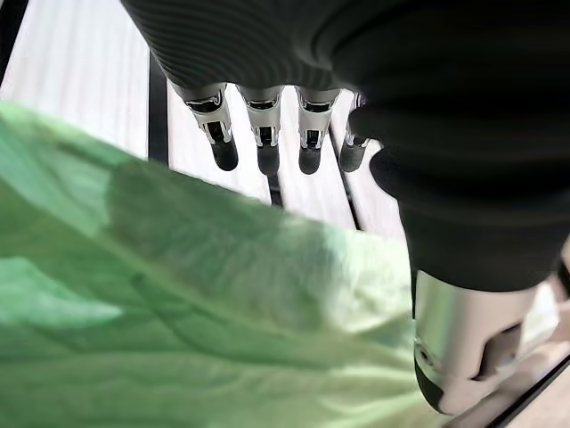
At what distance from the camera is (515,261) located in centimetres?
6.5

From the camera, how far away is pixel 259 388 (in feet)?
0.513

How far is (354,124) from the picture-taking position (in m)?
0.072

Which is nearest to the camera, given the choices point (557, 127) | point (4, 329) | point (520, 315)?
point (557, 127)

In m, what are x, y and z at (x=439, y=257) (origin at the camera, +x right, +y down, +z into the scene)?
(0.039, 0.007, 0.073)

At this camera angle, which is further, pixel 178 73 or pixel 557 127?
pixel 178 73

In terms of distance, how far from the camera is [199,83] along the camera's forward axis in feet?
0.284

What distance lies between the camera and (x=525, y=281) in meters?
0.069

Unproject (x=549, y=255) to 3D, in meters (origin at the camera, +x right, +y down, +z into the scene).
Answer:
(0.058, 0.006, 0.063)

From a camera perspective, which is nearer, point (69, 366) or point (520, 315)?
point (520, 315)

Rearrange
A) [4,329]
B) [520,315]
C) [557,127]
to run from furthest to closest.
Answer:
[4,329] > [520,315] > [557,127]

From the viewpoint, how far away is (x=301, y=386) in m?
0.164

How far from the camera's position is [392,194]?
7.0cm

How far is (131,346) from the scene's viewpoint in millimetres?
142

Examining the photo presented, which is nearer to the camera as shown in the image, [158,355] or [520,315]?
[520,315]

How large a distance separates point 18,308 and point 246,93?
0.473 ft

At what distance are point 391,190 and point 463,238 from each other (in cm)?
2.0

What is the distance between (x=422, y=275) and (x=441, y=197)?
30 millimetres

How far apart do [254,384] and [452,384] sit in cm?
10.2

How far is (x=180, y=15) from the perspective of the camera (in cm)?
6.1

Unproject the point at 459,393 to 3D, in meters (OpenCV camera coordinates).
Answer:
(0.058, 0.057, 0.097)

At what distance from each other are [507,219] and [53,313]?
0.597 feet
